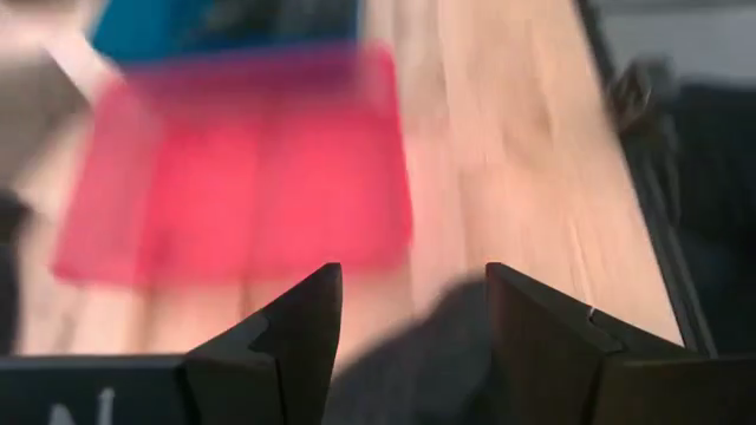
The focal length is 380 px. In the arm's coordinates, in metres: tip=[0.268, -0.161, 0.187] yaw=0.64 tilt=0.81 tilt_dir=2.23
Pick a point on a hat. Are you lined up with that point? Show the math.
Hat: at (443, 337)
Going straight down, the gripper lands at: (401, 361)
Offset right in the picture: about 0.034 m
Offset up in the picture: about 0.019 m
Picture right, in the arm's axes = (cos(yaw), sin(yaw)) = (cos(0.64), sin(0.64)) = (0.802, 0.597)
Picture up, in the arm's axes = (-sin(yaw), cos(yaw)) = (-0.597, 0.802)
Move = offset right * picture right + offset up * picture up = 0.034 * (0.802, 0.597) + 0.019 * (-0.597, 0.802) = (0.016, 0.036) m
Target = tip + move = (0.268, -0.161) + (0.016, 0.036) = (0.284, -0.125) m
Length of the move = sqrt(0.016^2 + 0.036^2) = 0.039 m
Lined up (within 0.02 m)? 0.039 >= 0.02, so no
